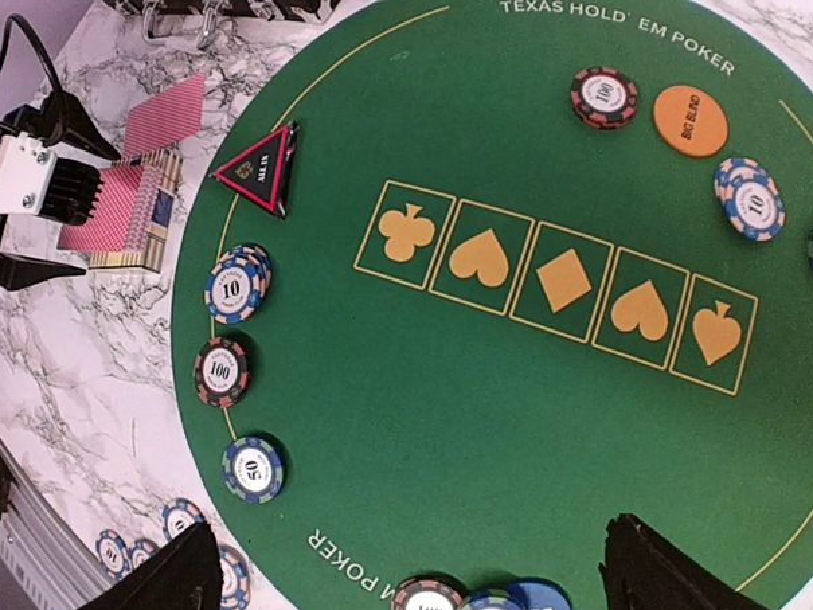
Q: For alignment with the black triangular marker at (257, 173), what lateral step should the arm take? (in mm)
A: It comes to 96 mm left.
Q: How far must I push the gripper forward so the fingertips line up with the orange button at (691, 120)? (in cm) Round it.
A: Roughly 19 cm ahead of the tips.
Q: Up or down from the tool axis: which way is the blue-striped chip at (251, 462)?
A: Go down.
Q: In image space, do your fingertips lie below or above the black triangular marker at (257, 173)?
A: The fingertips appear below the black triangular marker at (257, 173) in the 2D image.
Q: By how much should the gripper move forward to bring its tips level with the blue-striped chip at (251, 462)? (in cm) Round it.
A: Close to 13 cm.
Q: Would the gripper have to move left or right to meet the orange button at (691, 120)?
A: Right for the orange button at (691, 120).
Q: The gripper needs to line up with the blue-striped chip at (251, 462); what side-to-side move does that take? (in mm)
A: Close to 92 mm left.
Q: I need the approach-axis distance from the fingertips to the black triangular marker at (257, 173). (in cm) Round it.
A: Roughly 22 cm.
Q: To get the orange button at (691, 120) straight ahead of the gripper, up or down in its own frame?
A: Move the gripper up.
